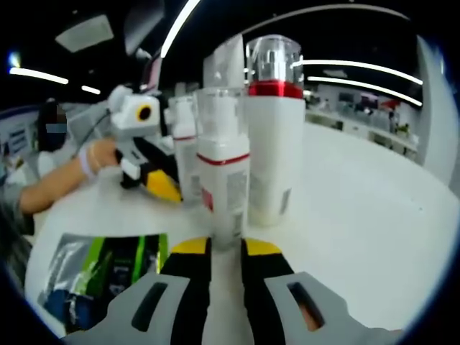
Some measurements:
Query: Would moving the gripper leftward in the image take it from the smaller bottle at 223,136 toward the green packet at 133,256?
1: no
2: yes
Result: 2: yes
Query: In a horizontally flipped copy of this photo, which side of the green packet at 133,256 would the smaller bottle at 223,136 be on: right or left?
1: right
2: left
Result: 2: left
